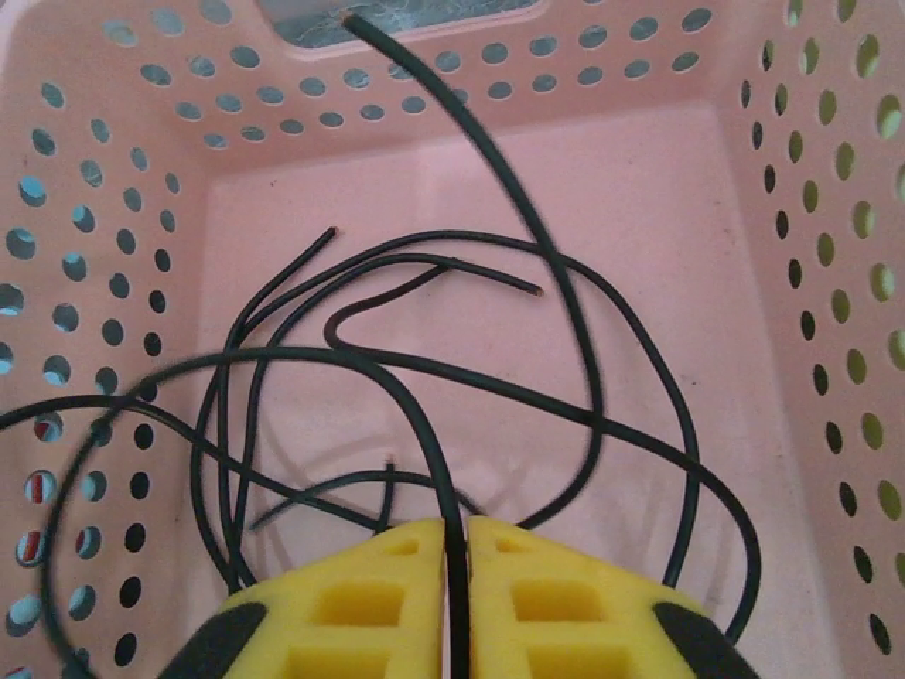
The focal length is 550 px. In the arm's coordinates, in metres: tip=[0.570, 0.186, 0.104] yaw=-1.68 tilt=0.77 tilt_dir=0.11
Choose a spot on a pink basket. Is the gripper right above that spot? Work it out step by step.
Pink basket: at (709, 149)
Spot straight below the gripper: (511, 526)
Error right in the image ~ 0.070 m
Error up in the image ~ 0.120 m
Image right, in the arm's axes = (cos(yaw), sin(yaw)) = (cos(-1.68), sin(-1.68)) = (-0.109, -0.994)
Image up, in the arm's axes = (-sin(yaw), cos(yaw)) = (0.994, -0.109)
Move = error right * image right + error up * image up = 0.070 * (-0.109, -0.994) + 0.120 * (0.994, -0.109) = (0.112, -0.083) m
New position = tip + move = (0.570, 0.186) + (0.112, -0.083) = (0.682, 0.103) m
Distance to move = sqrt(0.112**2 + (-0.083)**2) = 0.139 m
Lined up (within 0.02 m)? 0.139 >= 0.02, so no
